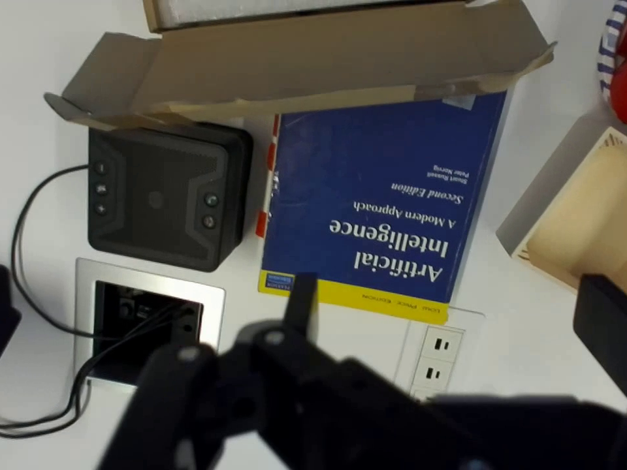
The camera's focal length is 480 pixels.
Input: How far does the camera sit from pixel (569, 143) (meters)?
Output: 0.424 m
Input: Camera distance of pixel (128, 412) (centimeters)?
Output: 9.3 cm
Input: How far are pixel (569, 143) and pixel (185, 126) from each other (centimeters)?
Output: 35.1 cm
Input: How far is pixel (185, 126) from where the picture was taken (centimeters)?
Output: 44.7 cm
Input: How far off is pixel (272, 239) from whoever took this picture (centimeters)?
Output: 47.0 cm
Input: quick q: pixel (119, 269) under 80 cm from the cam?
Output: yes
